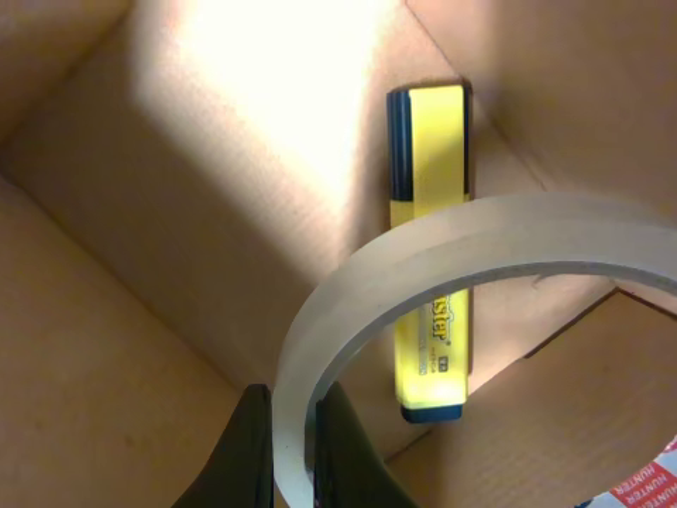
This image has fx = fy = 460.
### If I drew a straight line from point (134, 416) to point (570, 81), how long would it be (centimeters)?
17.1 cm

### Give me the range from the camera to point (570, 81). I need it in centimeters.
15.8 cm

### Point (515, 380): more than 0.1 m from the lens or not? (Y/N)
Y

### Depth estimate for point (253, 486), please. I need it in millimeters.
59 mm

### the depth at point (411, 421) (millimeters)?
166 mm

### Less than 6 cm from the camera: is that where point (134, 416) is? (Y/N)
N

